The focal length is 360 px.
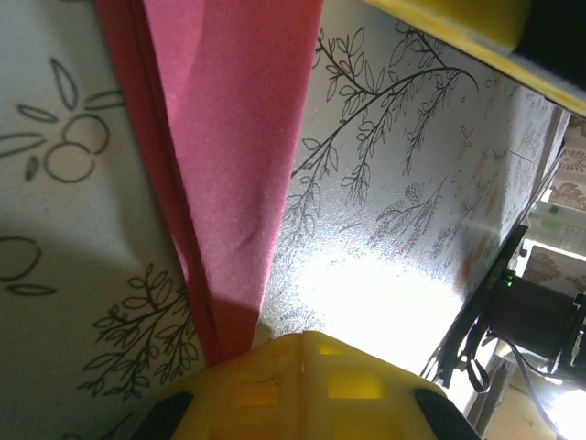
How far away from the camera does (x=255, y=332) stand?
0.268 ft

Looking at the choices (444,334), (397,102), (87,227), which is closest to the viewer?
(87,227)

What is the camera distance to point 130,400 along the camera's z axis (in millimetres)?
60

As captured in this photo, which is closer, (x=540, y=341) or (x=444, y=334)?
(x=444, y=334)

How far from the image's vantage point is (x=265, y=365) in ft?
0.24

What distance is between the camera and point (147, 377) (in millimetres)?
61

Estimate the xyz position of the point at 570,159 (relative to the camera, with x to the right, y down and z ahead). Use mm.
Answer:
(399, -88, 512)

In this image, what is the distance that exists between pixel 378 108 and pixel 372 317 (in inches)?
3.16

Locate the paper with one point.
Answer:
[238,137]

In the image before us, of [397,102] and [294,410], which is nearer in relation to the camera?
[294,410]

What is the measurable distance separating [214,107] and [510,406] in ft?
11.91

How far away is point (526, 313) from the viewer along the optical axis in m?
0.31

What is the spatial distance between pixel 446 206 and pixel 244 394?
12.8 cm

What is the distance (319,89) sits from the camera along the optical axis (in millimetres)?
71

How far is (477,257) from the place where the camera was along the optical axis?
0.27m

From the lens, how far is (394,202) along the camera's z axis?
11.7cm

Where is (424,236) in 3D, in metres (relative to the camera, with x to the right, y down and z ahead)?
(0.055, 0.007, 0.154)

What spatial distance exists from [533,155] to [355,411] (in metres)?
0.34
